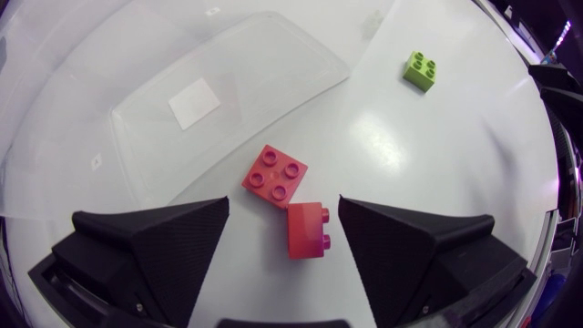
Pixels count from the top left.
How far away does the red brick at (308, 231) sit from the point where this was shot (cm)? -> 11.0 cm
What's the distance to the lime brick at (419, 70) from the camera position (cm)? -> 16.2 cm
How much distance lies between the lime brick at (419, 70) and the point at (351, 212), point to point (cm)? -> 16.2 cm
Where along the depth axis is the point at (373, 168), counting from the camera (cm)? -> 15.0 cm
